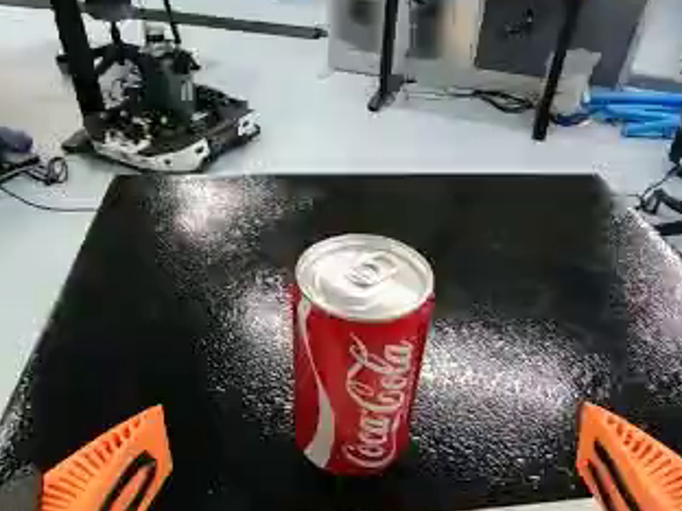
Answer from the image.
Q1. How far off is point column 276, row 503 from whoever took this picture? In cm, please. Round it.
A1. ~23 centimeters

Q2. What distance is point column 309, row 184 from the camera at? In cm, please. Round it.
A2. ~49 centimeters

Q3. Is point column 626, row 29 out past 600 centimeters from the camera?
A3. no

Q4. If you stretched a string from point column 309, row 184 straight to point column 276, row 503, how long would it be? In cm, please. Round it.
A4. ~31 centimeters

